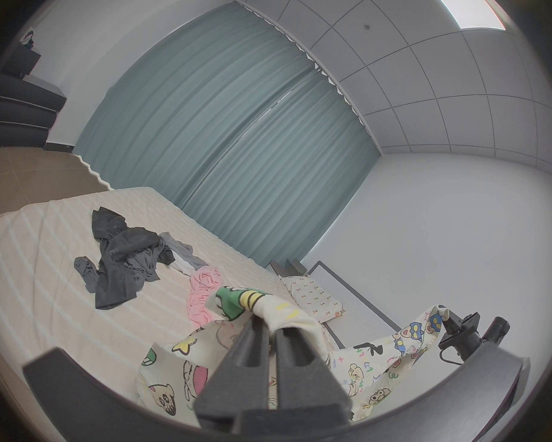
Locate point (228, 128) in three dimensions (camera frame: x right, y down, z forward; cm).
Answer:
(-49.2, -97.6, 144.5)

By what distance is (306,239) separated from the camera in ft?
6.971

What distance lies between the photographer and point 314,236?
2157mm

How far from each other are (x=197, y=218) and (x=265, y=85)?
1693mm

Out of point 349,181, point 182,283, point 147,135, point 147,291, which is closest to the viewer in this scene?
point 147,291

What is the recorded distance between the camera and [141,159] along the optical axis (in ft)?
4.023

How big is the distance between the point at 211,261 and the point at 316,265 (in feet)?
4.528

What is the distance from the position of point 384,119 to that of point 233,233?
2.532 meters

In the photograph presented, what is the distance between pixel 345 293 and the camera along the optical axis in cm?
137.4

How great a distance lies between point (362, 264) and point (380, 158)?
1881 millimetres

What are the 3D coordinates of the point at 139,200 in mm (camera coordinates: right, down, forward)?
(-900, -138, 810)

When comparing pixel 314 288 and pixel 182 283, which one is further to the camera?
pixel 314 288

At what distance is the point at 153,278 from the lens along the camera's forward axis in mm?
454

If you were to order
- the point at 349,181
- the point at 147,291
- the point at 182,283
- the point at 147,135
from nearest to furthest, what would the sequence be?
the point at 147,291 < the point at 182,283 < the point at 147,135 < the point at 349,181

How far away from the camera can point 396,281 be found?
3.579 feet

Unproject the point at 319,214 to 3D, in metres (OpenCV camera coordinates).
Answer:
(0.588, -0.091, 2.087)

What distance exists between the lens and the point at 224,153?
150.1 centimetres

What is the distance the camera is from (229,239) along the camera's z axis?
1.745 metres

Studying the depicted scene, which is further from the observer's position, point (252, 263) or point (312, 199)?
point (312, 199)

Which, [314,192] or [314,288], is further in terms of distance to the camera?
[314,192]

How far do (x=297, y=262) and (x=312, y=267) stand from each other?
0.880 feet

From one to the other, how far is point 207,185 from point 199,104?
2.886 ft

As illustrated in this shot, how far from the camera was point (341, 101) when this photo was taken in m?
1.791
